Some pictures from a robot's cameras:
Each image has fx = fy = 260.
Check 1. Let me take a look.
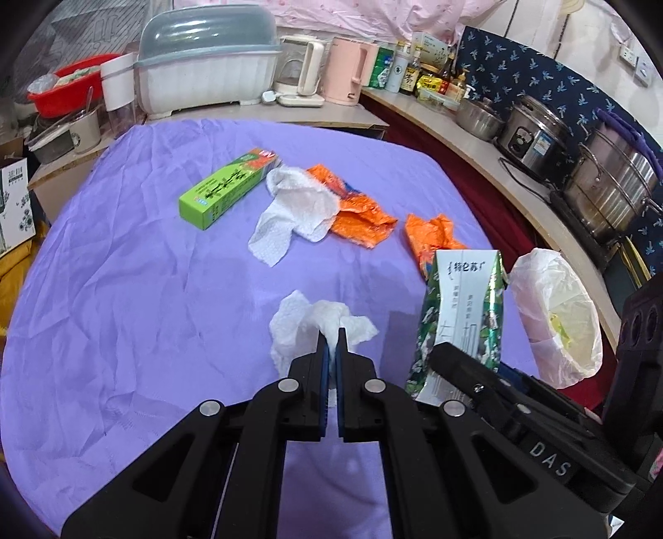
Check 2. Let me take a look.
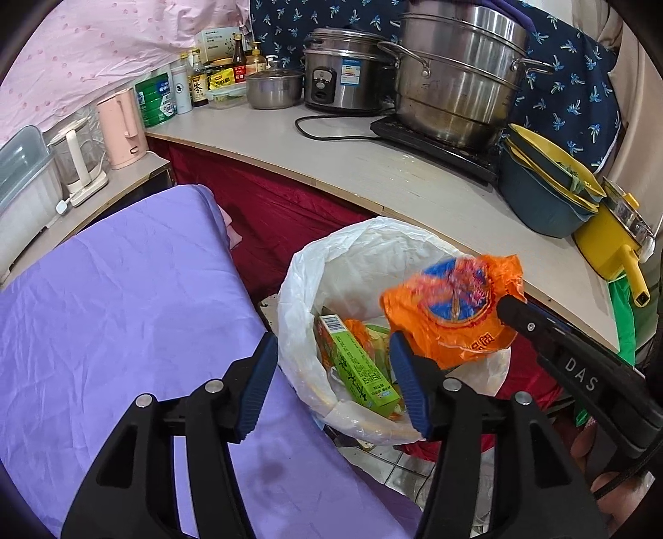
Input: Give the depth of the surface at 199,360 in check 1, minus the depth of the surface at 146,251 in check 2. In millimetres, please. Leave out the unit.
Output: -133
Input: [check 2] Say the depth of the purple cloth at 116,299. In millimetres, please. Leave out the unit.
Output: 245
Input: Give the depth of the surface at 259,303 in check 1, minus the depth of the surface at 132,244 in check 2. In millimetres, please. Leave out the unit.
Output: -98
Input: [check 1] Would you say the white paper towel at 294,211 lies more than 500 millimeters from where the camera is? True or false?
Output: false
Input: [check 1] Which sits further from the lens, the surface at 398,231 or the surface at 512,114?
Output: surface at 512,114
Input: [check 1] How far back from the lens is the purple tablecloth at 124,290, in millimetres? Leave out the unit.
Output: 178
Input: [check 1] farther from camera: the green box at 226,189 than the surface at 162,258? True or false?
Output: true
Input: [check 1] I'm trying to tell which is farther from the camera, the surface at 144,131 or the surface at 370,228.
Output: surface at 144,131
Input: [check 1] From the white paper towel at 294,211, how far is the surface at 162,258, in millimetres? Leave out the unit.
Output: 152
